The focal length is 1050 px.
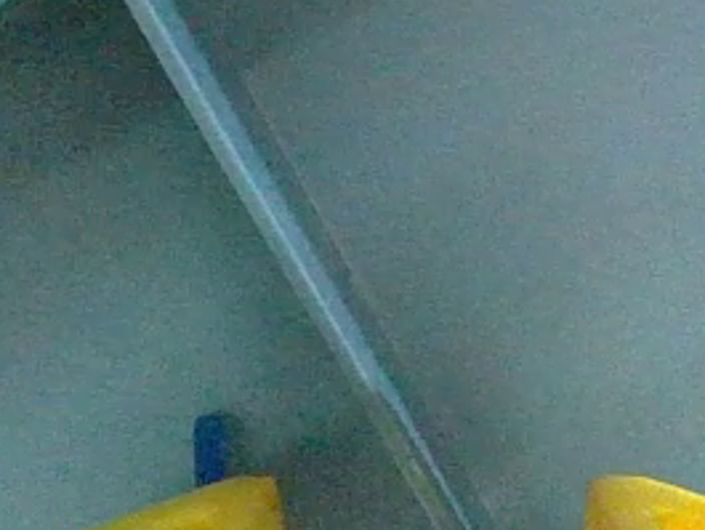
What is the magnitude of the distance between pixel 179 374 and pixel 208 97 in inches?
1.59

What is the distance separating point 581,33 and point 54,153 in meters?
0.052

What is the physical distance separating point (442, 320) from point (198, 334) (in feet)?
0.081

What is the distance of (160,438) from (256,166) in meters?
0.040

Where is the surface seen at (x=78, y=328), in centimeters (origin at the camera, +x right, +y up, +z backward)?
(-2.7, -0.6, -10.7)

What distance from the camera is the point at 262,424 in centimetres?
11.2

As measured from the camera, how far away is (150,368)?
10.9 centimetres

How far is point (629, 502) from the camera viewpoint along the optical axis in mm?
85

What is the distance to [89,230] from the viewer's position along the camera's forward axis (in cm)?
10.4

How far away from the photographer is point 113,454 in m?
0.112

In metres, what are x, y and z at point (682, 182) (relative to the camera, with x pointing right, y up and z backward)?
(0.034, 0.008, -0.106)

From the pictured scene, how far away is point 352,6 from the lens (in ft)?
0.319

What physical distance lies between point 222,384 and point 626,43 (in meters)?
0.054

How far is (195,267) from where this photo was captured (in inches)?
4.17

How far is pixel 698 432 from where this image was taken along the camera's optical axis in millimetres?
114

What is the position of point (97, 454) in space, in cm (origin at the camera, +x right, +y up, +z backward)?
(-2.6, -1.9, -11.2)

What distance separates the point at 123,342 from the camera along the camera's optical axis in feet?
0.355

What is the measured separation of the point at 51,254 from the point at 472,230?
0.136ft
